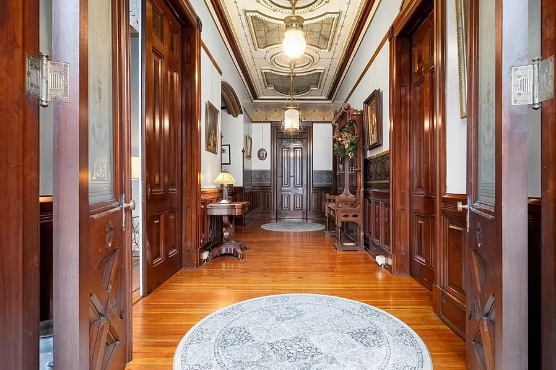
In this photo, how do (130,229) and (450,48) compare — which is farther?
(450,48)

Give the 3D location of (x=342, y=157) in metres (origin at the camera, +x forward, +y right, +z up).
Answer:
(5.61, 1.31, 0.55)

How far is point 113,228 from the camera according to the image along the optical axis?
55.3 inches

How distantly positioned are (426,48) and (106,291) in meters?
3.40

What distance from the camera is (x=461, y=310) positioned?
188cm

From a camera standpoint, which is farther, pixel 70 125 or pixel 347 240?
pixel 347 240

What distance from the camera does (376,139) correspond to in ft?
13.4

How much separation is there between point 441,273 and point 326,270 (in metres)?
1.53

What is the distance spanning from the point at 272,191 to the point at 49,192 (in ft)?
24.9

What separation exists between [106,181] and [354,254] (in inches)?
143

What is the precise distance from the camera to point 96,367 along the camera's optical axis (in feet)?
3.92

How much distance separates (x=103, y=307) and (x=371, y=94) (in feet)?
14.1

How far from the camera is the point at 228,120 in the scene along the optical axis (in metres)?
7.16

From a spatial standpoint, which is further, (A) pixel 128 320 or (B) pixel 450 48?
(B) pixel 450 48

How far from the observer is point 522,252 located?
0.91 meters

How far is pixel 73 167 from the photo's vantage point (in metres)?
1.02

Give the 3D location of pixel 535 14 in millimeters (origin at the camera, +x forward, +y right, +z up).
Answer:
(1008, 976, 645)

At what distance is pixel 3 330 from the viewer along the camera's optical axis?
0.83m

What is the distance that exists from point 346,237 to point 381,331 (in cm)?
358

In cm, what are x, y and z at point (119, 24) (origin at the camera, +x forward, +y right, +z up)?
(157, -83, 86)

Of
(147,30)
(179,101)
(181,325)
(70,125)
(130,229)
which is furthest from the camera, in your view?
(179,101)

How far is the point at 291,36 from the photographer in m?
3.92

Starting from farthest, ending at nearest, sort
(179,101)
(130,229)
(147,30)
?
(179,101) → (147,30) → (130,229)
